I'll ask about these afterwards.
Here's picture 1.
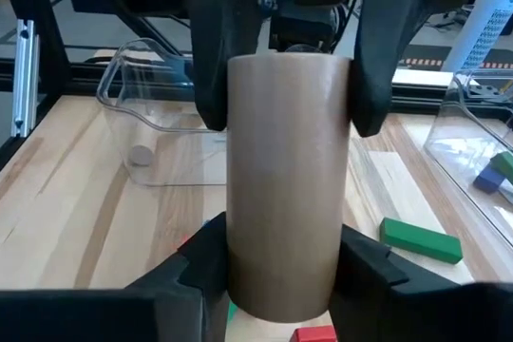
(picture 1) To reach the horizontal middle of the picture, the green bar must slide left.
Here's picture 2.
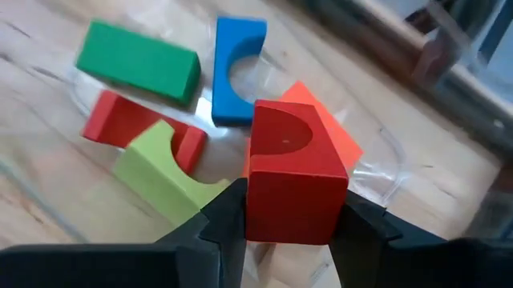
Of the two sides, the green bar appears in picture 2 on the left.
